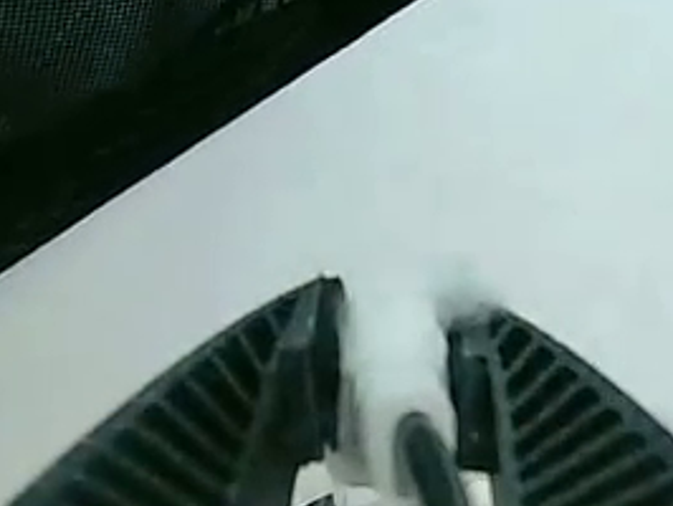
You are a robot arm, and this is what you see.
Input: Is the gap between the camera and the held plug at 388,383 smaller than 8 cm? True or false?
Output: false
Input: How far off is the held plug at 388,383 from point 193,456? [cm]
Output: Looks like 2.8 cm.
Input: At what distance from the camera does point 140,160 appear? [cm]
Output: Roughly 69.1 cm from the viewpoint.
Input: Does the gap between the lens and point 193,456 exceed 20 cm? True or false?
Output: false
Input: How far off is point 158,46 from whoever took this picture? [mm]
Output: That's 647 mm.
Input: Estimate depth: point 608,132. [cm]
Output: Depth: 33.2 cm.
